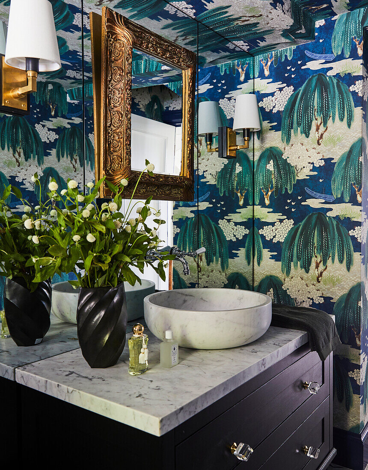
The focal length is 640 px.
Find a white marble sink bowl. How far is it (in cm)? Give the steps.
Pixel: (208, 316)
Opposite edges: (144, 315), (270, 318)
Span in pixels = sqrt((270 - 144)^2 + (318 - 315)^2) = 126 px
Actual span ≈ 36.5 cm
Depth = focal length * actual span / span in pixels = 640 * 36.5 / 126 = 185.4 cm
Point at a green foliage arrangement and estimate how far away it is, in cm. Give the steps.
Pixel: (99, 236)
Opposite edges: (32, 258), (164, 222)
Span in pixels = sqrt((164 - 32)^2 + (258 - 222)^2) = 137 px
Actual span ≈ 36.9 cm
Depth = focal length * actual span / span in pixels = 640 * 36.9 / 137 = 172.4 cm
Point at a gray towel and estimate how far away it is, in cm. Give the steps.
Pixel: (310, 325)
Opposite edges: (272, 304), (340, 344)
Span in pixels = sqrt((340 - 272)^2 + (344 - 304)^2) = 79 px
Actual span ≈ 26.6 cm
Depth = focal length * actual span / span in pixels = 640 * 26.6 / 79 = 215.5 cm
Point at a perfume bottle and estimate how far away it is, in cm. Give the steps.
Pixel: (138, 351)
Opposite edges: (137, 375), (138, 323)
Span in pixels = sqrt((138 - 137)^2 + (375 - 323)^2) = 52 px
Actual span ≈ 13.7 cm
Depth = focal length * actual span / span in pixels = 640 * 13.7 / 52 = 168.6 cm
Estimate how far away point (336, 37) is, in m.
2.61
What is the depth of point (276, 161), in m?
2.79
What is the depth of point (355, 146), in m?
2.59
